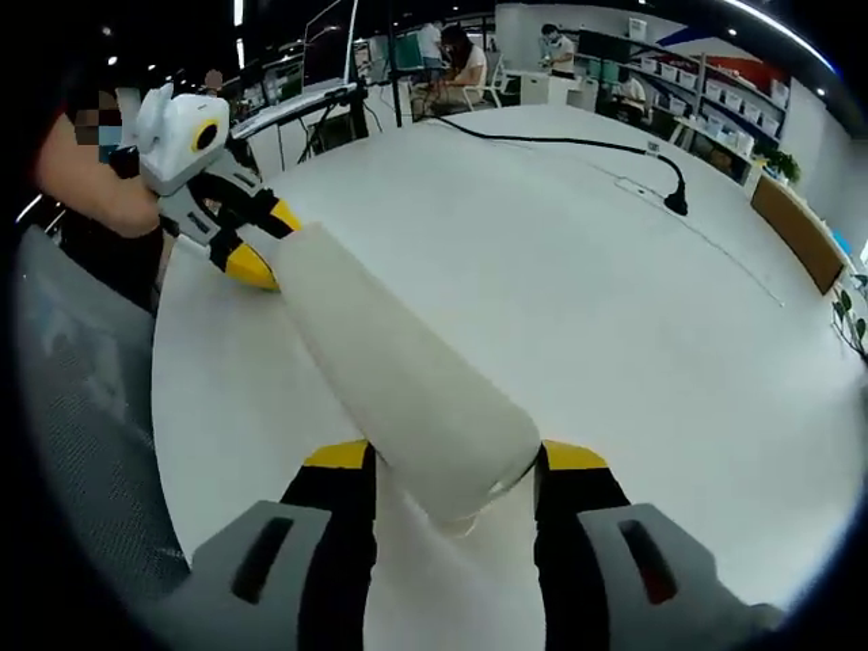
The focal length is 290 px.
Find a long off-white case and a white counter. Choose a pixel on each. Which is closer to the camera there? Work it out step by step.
Long off-white case: pixel (393, 373), depth ≈ 12.5 cm
White counter: pixel (583, 273), depth ≈ 21.0 cm
Depths: 12.5 < 21.0
Closer to the camera: long off-white case
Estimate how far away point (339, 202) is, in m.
0.306
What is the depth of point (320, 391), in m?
0.158
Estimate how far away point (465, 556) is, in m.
0.099
